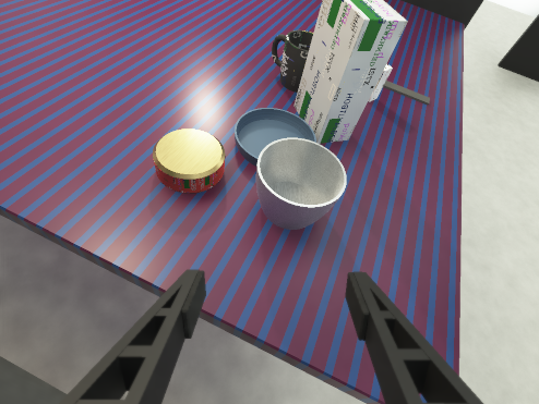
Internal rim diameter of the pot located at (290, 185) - 96 millimeters
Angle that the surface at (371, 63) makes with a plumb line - 0 deg
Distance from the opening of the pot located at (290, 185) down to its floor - 65 millimeters
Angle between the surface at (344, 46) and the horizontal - 90 deg
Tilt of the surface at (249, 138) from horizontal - 0 deg
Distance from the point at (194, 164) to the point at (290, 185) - 126 millimeters
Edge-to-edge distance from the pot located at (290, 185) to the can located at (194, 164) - 47 millimeters
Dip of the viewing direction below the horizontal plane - 53 deg
